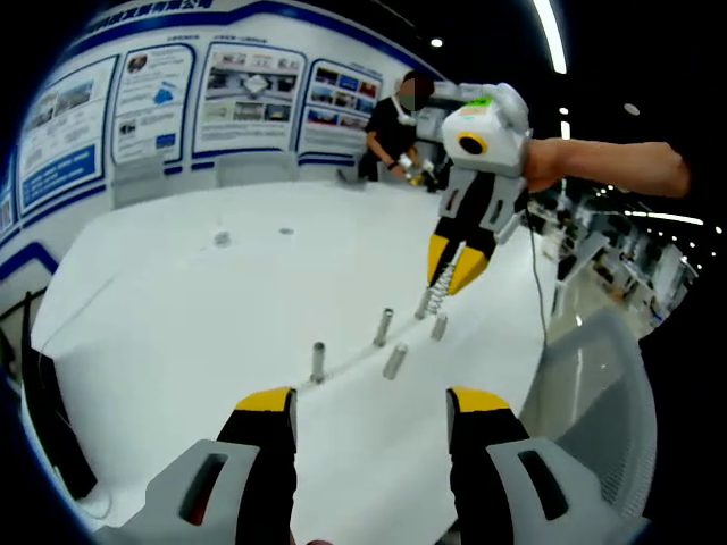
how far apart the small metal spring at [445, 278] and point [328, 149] 2559mm
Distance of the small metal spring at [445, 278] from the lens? 220mm
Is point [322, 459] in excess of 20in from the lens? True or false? false
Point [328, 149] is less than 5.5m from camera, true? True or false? true
